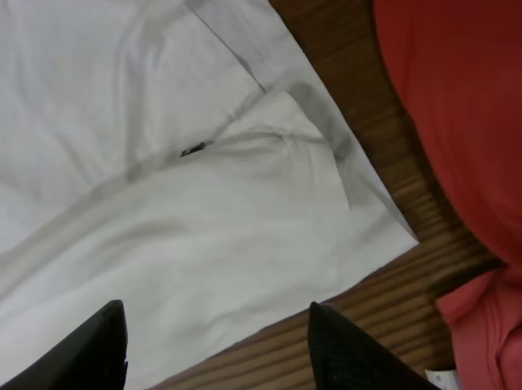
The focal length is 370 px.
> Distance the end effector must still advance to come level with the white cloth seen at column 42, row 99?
200 mm
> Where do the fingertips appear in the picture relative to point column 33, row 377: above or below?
above
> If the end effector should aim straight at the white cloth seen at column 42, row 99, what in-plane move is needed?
left 136 mm / up 15 mm
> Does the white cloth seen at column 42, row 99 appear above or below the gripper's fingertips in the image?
above
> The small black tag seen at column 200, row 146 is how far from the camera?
243 mm
